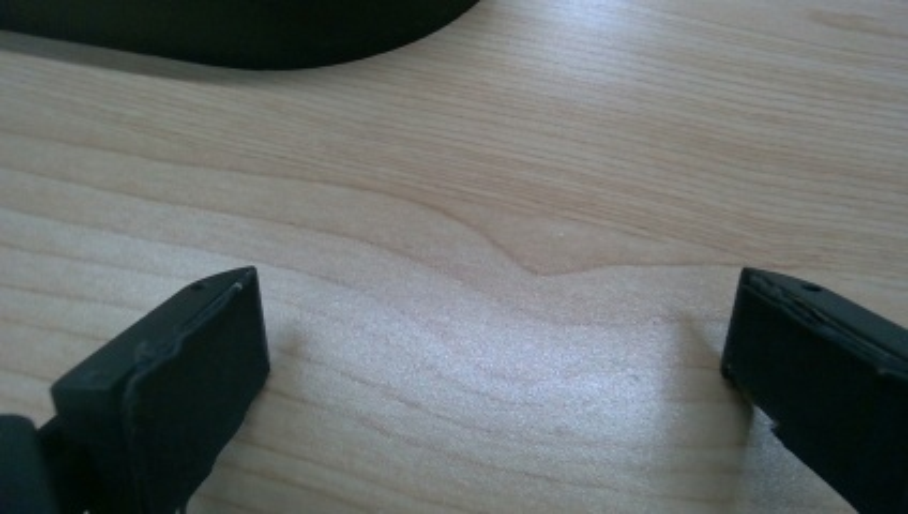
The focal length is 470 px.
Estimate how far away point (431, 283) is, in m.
0.104
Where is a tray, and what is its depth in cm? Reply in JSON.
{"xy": [236, 26], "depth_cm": 12.1}
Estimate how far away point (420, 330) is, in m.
0.099
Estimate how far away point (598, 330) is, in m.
0.099
